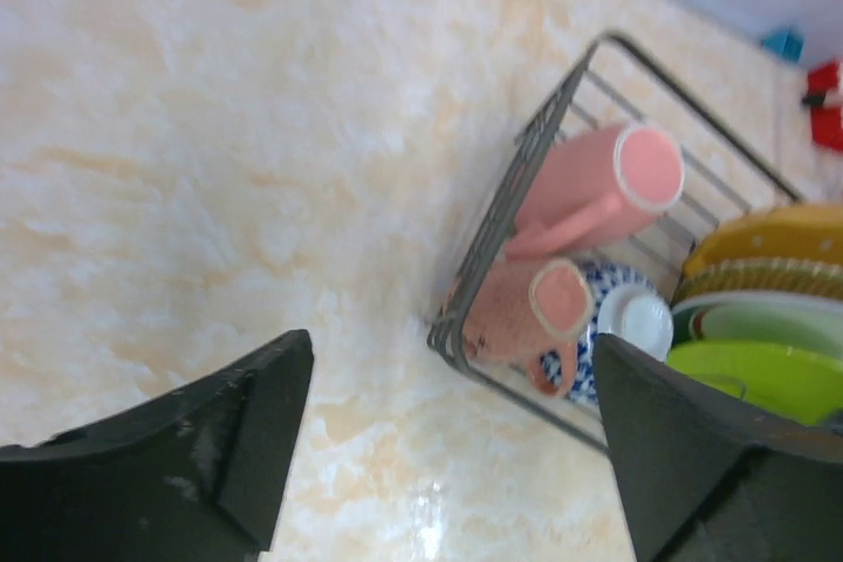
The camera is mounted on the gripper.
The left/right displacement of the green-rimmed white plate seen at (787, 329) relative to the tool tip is 0.234 m right.
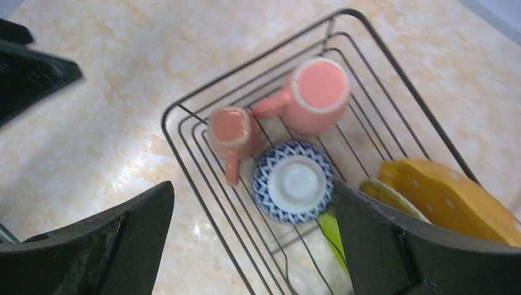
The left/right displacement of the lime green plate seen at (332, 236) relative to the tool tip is 0.092 m right.
